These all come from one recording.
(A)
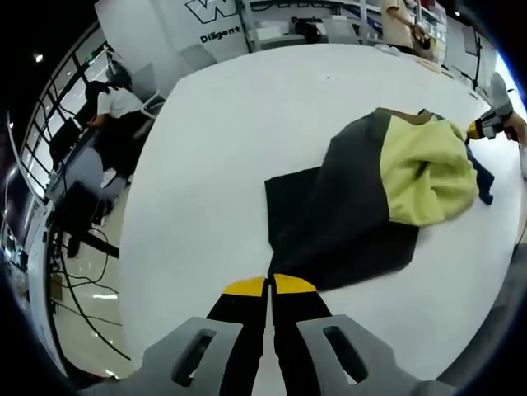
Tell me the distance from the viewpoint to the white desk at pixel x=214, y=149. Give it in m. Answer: It's roughly 0.258 meters from the lens.
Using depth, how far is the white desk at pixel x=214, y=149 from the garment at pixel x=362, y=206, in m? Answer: It comes to 0.223 meters.
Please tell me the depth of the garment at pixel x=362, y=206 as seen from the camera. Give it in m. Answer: 0.126 meters.
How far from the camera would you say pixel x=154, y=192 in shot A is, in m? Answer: Maybe 0.237 meters.
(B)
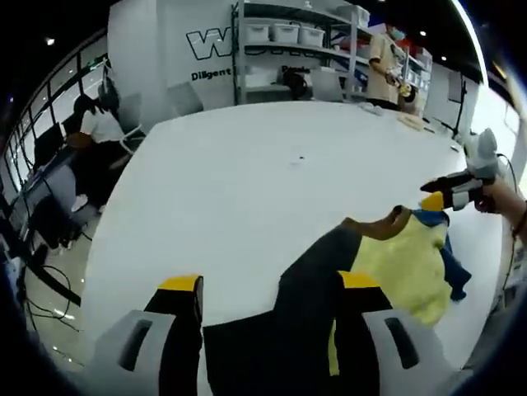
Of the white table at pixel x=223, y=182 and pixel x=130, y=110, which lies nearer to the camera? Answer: The closer one is the white table at pixel x=223, y=182.
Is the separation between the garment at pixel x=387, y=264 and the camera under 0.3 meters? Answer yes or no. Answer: Yes.
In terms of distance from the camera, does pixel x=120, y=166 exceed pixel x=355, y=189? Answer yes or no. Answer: Yes.
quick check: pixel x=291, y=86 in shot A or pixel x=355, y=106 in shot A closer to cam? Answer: Pixel x=355, y=106 in shot A sits closer.
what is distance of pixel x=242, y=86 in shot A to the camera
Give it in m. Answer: Depth: 0.387 meters.
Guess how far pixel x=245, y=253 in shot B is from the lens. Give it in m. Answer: It's 0.217 meters away.
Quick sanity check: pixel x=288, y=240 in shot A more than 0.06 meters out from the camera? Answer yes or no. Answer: Yes.
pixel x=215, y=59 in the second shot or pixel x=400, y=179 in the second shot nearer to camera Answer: Pixel x=400, y=179 in the second shot is closer.
